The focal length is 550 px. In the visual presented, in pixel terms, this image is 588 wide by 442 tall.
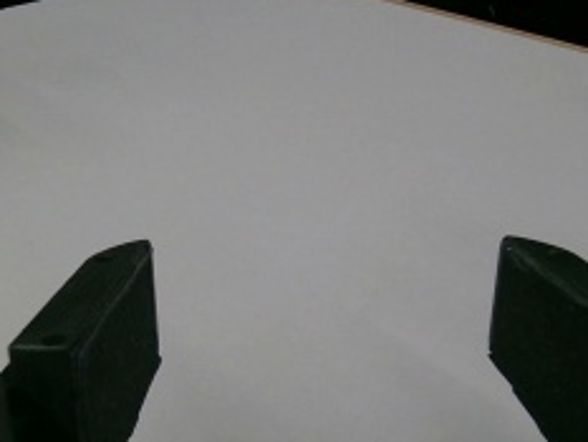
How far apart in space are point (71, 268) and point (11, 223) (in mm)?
44

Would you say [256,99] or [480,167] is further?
[256,99]

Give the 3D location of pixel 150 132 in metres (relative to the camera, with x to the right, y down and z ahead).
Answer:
(-0.076, -0.046, 0.289)

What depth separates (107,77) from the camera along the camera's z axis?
13.60 inches

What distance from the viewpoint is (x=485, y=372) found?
169 millimetres

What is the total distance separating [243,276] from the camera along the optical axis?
20.2 cm

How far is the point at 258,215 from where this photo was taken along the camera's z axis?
9.15 inches

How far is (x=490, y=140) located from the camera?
29.1 centimetres

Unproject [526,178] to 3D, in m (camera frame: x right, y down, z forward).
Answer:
(0.109, -0.020, 0.261)

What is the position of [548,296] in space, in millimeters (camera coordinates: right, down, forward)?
(38, 11, 83)

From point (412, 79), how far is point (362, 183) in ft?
0.429

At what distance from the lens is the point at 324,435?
0.493 feet

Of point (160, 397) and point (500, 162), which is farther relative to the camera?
point (500, 162)

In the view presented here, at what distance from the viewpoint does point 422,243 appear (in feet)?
0.720

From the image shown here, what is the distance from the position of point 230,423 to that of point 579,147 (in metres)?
0.231

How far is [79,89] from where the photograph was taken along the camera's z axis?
331 millimetres

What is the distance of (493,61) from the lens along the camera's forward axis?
1.248 feet

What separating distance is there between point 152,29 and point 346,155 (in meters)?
0.228

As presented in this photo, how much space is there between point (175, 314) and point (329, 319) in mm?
52

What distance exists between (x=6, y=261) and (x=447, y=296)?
0.541 feet

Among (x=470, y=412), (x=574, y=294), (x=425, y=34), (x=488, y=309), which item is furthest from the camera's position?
(x=425, y=34)

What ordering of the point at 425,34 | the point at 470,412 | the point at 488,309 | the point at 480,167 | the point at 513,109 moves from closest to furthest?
the point at 470,412
the point at 488,309
the point at 480,167
the point at 513,109
the point at 425,34

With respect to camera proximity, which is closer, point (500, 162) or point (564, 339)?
point (564, 339)
